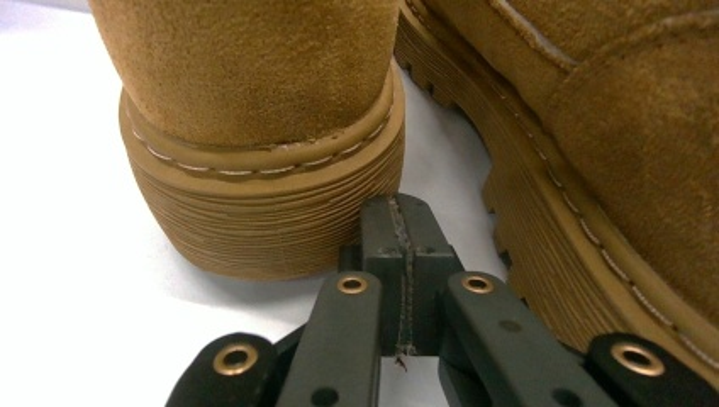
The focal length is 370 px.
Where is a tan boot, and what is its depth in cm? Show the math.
Location: (263, 97)
Edges: (124, 139), (402, 139)
Span in pixels = 402 − 124 = 278 px
Physical span ≈ 6.3 cm
Depth = focal length × physical span / span in pixels = 370 × 6.3 / 278 = 8.4 cm
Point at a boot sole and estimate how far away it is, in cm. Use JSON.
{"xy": [582, 278], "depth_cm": 8.8}
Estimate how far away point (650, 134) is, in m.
0.069
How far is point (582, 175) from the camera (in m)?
0.091
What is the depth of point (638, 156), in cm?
7.3
